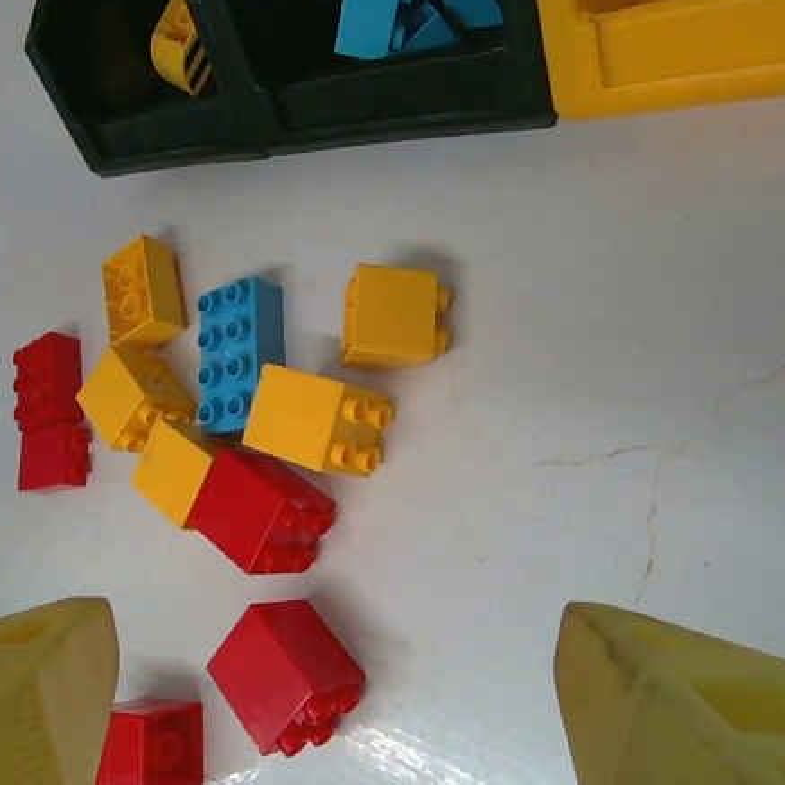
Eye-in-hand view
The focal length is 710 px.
If the arm drove the camera straight at either of the yellow lego seen at column 178, row 33 or the red lego seen at column 286, row 670 at the same speed, which would leave more time to stop before impact?
A: the red lego
B: the yellow lego
B

Sweeping a ruler's edge top-to-bottom across the picture, which object does it meet first, the yellow lego seen at column 178, row 33 or the red lego seen at column 286, row 670?
A: the red lego
B: the yellow lego
B

Would the yellow lego seen at column 178, row 33 be cut away before the middle if you cropped the photo bit by bit from its left side?
A: yes
B: no
A

If a depth image from this camera shows near things brighter, would the yellow lego seen at column 178, row 33 appear darker than the red lego seen at column 286, row 670?
A: yes
B: no
A

